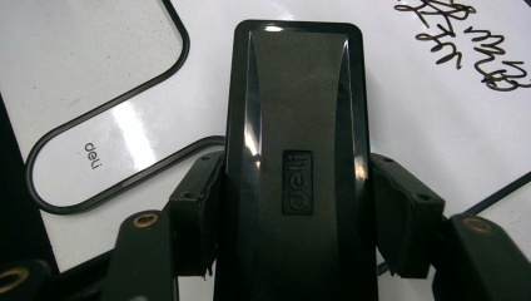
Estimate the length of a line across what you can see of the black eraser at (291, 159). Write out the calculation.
Physical size ≈ 4.0 cm
Endpoints: (227, 159), (367, 159)
Size in pixels = 367 - 227 = 140 px
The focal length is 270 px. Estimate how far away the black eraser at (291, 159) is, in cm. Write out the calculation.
Depth = focal length × physical size / size in pixels = 270 × 4.0 / 140 = 7.7 cm
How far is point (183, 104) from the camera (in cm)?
12.8
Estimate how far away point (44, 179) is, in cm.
12.0
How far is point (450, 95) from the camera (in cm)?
12.6
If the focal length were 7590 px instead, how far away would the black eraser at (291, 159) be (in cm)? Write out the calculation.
Depth = focal length × physical size / size in pixels = 7590 × 4.0 / 140 = 216.9 cm
